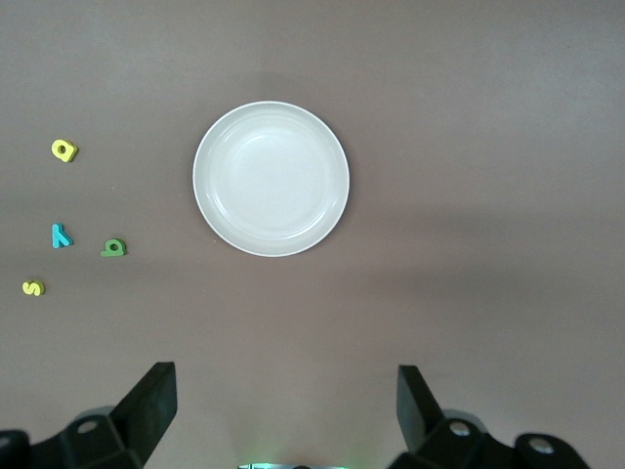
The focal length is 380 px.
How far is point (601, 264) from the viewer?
541 mm

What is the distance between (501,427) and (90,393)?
2.218 feet

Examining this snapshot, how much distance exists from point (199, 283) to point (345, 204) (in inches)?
9.47

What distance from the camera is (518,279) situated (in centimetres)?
54.7

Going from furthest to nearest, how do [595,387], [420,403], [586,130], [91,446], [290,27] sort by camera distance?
1. [595,387]
2. [586,130]
3. [290,27]
4. [420,403]
5. [91,446]

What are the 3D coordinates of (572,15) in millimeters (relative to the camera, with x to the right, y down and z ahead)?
(310, -266, 451)

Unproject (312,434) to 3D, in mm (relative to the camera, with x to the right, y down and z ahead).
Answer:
(-3, 331, 628)

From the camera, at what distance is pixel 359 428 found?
62.4 centimetres

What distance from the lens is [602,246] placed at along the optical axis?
0.534m

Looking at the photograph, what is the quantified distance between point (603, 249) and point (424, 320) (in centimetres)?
27.2

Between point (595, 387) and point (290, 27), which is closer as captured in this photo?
point (290, 27)

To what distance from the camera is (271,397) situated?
605 millimetres

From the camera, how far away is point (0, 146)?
489 mm

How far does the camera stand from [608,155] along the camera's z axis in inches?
19.60

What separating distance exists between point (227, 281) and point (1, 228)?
320 millimetres

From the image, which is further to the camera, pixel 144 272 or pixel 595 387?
pixel 595 387

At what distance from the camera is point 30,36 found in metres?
0.453

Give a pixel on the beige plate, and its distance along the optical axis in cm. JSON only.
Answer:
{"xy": [270, 179], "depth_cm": 50.0}
